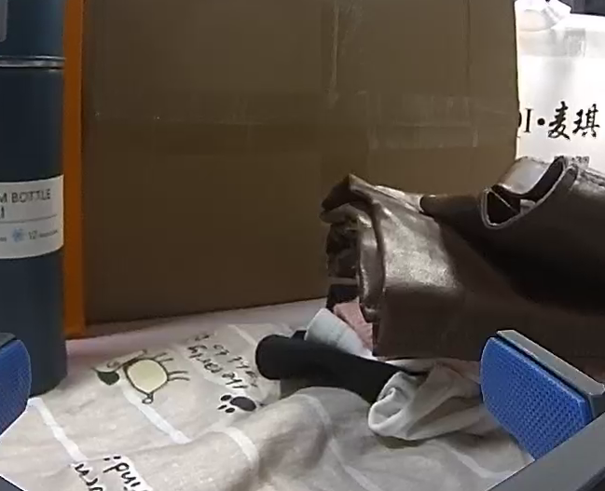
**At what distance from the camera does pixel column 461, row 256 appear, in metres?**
0.294 metres

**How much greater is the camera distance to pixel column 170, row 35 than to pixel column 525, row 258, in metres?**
0.149 metres

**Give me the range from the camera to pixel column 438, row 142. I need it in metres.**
0.577 metres

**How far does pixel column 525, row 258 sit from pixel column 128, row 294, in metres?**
0.271 metres

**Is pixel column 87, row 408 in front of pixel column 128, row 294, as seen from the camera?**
yep

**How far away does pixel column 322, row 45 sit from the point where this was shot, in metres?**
0.502 metres

